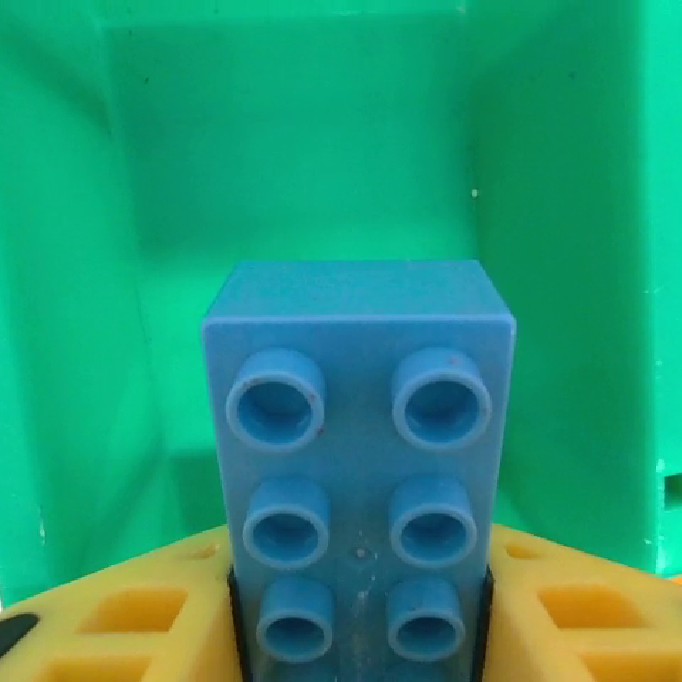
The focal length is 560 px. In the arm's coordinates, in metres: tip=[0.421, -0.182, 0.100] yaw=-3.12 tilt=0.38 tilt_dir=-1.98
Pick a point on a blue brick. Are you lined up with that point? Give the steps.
Blue brick: pixel (360, 428)
Spot straight below the gripper: (360, 553)
Offset right in the picture ≈ -0.004 m
Offset up in the picture ≈ 0.029 m
Picture right, in the arm's axes = (cos(yaw), sin(yaw)) = (cos(-3.12), sin(-3.12)) = (-1.000, -0.022)
Picture up, in the arm's axes = (-sin(yaw), cos(yaw)) = (0.022, -1.000)
Move = offset right × picture right + offset up × picture up = -0.004 × (-1.000, -0.022) + 0.029 × (0.022, -1.000) = (0.005, -0.029) m
New position = tip + move = (0.421, -0.182) + (0.005, -0.029) = (0.426, -0.211) m
Length of the move = √(0.005² + (-0.029)²) = 0.029 m
Lined up (within 0.02 m)? 0.029 ≥ 0.02, so no
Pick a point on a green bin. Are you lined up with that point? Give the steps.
Green bin: pixel (39, 284)
Spot straight below the gripper: (360, 553)
Offset right in the picture ≈ -0.051 m
Offset up in the picture ≈ 0.044 m
Picture right, in the arm's axes = (cos(yaw), sin(yaw)) = (cos(-3.12), sin(-3.12)) = (-1.000, -0.022)
Picture up, in the arm's axes = (-sin(yaw), cos(yaw)) = (0.022, -1.000)
Move = offset right × picture right + offset up × picture up = -0.051 × (-1.000, -0.022) + 0.044 × (0.022, -1.000) = (0.052, -0.043) m
New position = tip + move = (0.421, -0.182) + (0.052, -0.043) = (0.473, -0.225) m
Length of the move = √(0.052² + (-0.043)²) = 0.067 m
Lined up (within 0.02 m)? 0.067 ≥ 0.02, so no
